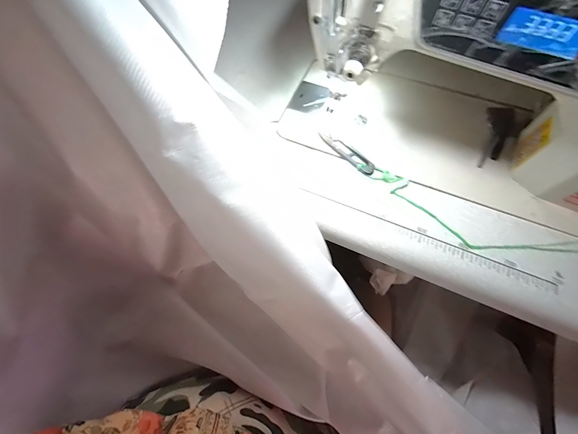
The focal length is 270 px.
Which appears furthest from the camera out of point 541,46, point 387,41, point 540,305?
point 540,305

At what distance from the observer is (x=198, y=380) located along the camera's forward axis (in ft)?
1.119

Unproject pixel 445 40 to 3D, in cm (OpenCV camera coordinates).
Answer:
(13.7, -15.4, 23.7)

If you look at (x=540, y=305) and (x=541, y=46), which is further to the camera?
(x=540, y=305)

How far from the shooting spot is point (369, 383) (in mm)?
294

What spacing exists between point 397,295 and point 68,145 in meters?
0.687

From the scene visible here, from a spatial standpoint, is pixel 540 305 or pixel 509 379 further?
pixel 509 379

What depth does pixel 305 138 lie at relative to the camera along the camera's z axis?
39.5 cm

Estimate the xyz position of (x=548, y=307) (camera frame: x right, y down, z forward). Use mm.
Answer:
(283, 99, 296)

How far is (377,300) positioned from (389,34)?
0.485 metres

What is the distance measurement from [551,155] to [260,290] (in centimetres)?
34.7

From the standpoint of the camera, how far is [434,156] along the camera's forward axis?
0.378 metres

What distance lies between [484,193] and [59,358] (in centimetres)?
90.0

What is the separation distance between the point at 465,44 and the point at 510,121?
0.688 ft

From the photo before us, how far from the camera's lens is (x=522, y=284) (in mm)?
301

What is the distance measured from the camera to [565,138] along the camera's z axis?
27.8 centimetres

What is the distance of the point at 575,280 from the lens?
0.302m

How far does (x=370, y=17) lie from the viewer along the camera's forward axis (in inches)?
9.98

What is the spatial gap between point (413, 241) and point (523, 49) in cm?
20.1

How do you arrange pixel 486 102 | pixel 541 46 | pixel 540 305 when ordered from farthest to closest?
pixel 486 102, pixel 540 305, pixel 541 46

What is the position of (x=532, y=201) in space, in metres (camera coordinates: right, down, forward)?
(0.304, -0.019, 0.338)

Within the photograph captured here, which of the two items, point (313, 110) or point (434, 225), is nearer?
point (434, 225)

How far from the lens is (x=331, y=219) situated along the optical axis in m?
0.354
